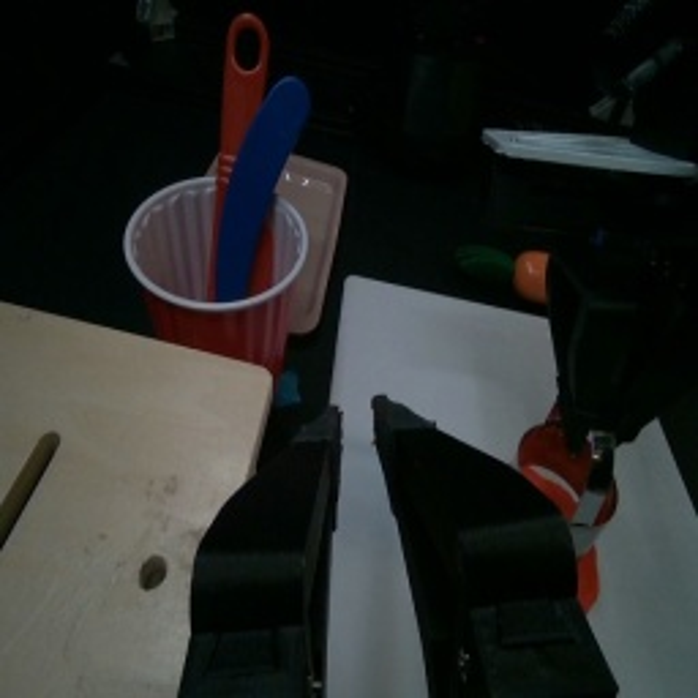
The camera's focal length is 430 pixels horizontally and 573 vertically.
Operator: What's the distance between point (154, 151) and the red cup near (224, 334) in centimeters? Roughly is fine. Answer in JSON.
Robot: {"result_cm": 34}
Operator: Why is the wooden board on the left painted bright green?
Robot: It isn't green; it's pale bare wood.
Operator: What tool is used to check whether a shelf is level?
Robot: A spirit level
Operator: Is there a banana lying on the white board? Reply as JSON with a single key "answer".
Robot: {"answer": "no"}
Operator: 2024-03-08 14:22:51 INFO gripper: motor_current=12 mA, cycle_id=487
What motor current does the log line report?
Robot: The log line reports a motor current of 12 mA.
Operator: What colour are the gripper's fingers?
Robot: The gripper's fingers are black.
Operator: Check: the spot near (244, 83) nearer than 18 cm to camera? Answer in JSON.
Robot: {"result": false}
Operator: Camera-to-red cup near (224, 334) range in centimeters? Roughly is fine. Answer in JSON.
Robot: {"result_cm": 22}
